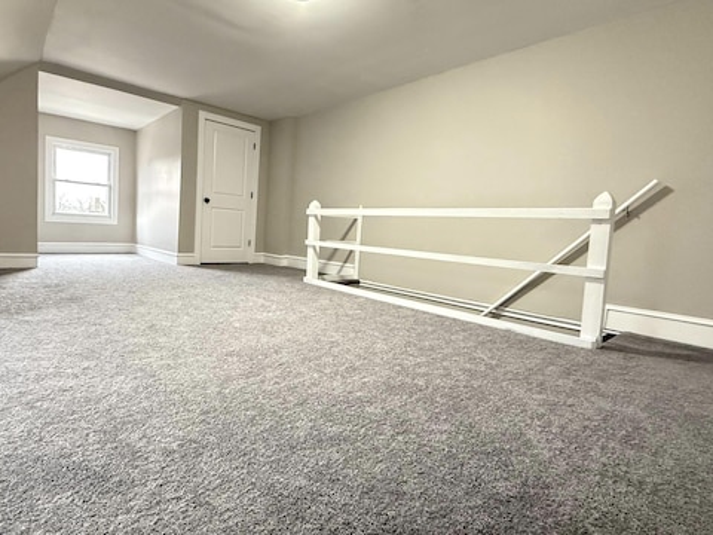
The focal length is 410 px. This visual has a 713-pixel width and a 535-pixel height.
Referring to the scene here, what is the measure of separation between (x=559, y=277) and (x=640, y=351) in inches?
34.2

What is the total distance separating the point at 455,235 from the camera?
3748mm

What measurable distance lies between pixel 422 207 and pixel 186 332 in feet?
8.57

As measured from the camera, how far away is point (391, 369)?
171 cm

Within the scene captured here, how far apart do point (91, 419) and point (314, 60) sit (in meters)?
3.49

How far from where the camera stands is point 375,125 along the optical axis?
4477mm

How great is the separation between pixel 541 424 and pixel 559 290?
207 centimetres

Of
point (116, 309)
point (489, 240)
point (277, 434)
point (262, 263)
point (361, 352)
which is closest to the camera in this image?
point (277, 434)

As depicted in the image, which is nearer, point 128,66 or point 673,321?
point 673,321

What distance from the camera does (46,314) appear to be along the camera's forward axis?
216 centimetres

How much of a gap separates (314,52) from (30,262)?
11.6ft

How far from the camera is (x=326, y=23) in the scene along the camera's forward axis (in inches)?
119

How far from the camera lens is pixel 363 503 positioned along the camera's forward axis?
33.5 inches

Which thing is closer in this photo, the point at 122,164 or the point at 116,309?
the point at 116,309

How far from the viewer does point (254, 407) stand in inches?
48.7

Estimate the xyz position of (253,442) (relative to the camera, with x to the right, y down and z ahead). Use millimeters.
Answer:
(-270, 451, 1039)

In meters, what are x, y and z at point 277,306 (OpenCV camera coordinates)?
(-0.57, 0.28, 2.83)

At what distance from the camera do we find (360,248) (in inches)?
140

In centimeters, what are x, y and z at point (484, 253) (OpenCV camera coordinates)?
(105, -12, 353)

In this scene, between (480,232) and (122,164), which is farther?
(122,164)

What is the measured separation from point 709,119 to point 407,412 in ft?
8.52

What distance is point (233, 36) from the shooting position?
3.24m

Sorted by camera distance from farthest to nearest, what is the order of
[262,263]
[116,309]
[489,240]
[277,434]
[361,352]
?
[262,263]
[489,240]
[116,309]
[361,352]
[277,434]
